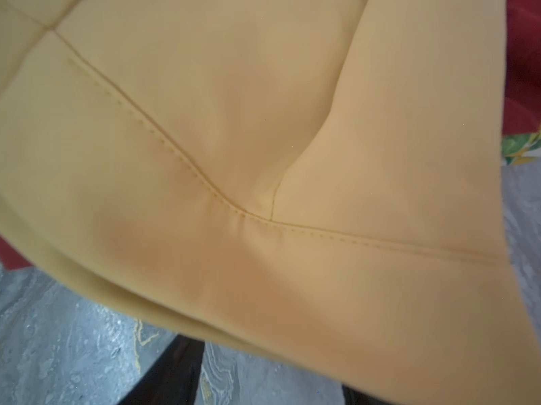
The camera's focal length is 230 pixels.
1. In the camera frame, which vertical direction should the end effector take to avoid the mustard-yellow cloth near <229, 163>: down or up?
down
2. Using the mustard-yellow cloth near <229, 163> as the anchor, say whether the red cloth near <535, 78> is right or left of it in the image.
right
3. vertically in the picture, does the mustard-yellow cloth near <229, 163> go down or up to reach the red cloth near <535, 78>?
up
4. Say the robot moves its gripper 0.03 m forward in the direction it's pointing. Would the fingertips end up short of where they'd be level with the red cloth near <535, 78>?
yes
